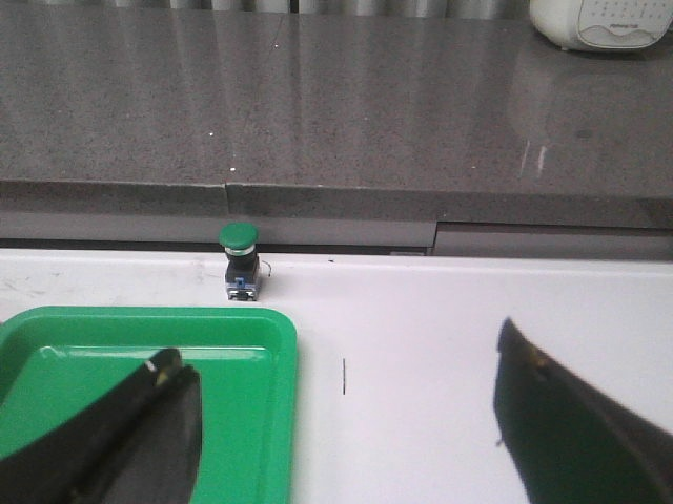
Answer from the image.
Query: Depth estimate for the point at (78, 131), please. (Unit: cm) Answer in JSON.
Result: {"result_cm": 61.2}
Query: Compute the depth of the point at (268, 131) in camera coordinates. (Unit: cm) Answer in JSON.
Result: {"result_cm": 62.9}
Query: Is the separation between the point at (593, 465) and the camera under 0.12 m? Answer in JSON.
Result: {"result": true}
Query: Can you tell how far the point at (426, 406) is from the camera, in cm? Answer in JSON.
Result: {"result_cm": 43.9}
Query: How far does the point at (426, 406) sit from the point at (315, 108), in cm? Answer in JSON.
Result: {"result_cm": 41.2}
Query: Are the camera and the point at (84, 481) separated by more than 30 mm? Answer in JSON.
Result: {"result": true}
